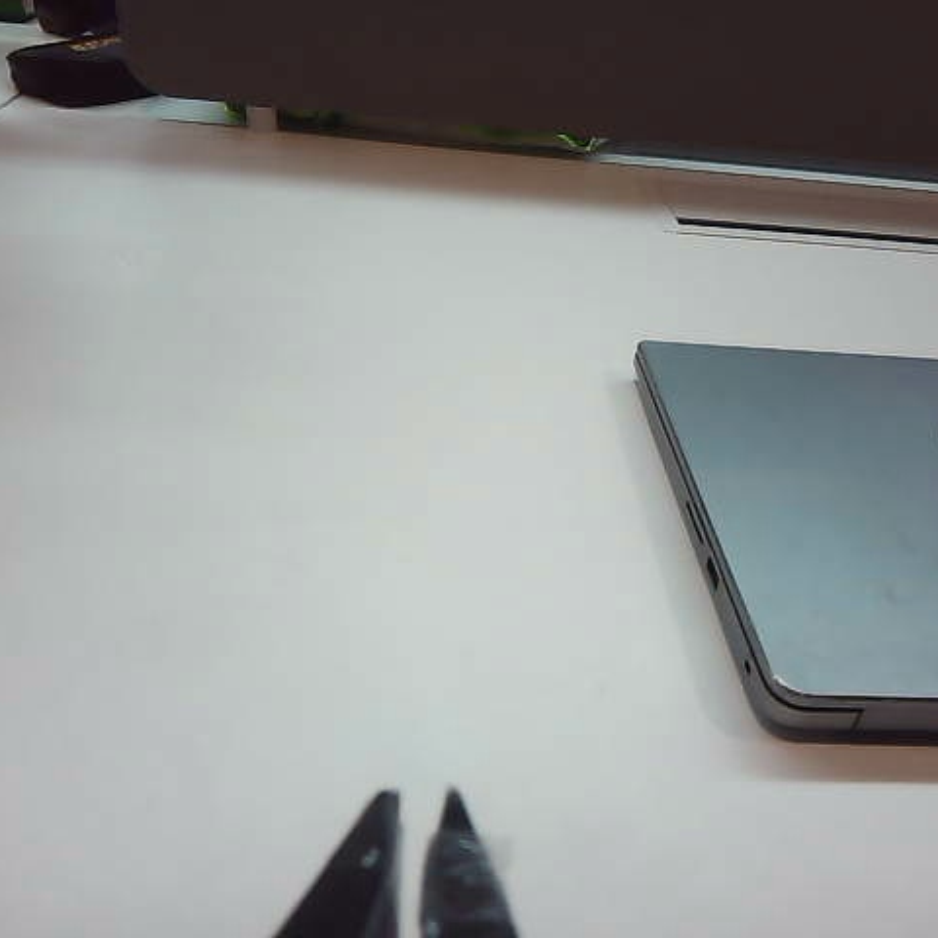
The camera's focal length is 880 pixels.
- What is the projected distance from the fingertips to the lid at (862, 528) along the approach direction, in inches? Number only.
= 8.4
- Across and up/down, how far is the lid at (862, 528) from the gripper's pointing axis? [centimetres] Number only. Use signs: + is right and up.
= (13.8, -9.8)
